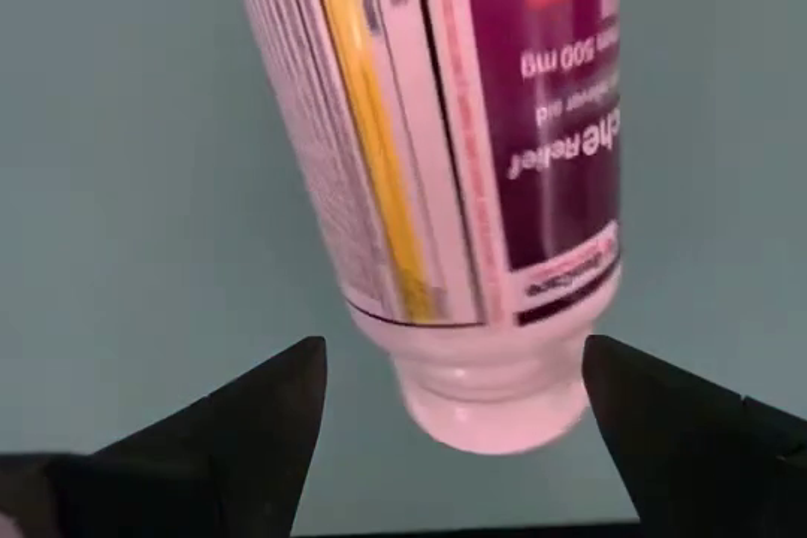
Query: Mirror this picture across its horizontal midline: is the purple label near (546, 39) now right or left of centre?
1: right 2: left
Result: 1: right
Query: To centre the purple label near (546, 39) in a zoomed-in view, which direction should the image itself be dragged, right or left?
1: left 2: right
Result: 1: left
